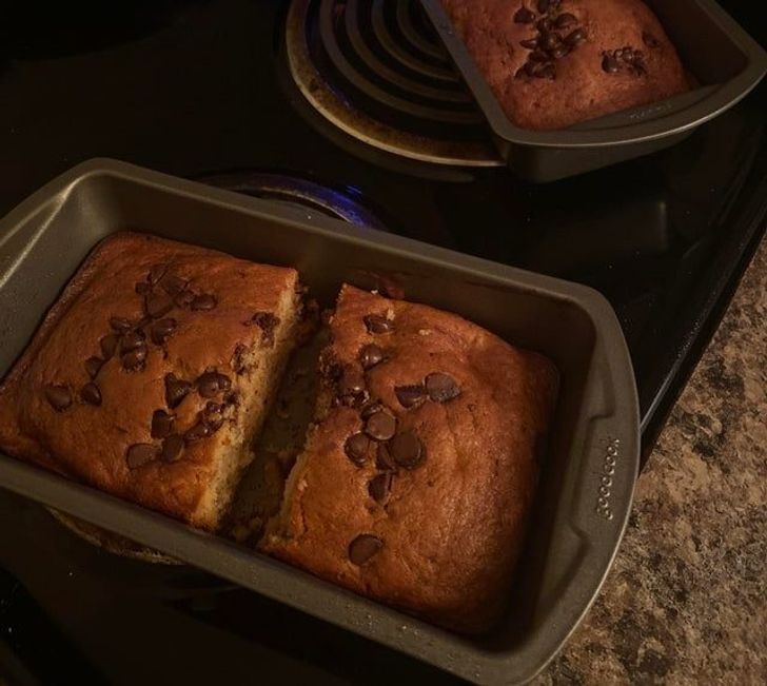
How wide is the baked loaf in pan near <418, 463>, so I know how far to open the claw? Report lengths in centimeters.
Approximately 11.0 cm.
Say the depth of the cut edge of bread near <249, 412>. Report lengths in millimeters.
Approximately 486 mm.
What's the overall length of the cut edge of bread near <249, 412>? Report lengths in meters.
Approximately 0.103 m.
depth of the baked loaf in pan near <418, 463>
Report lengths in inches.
Approximately 17.5 in.
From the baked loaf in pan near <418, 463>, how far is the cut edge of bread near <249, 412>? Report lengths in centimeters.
Approximately 7.9 cm.
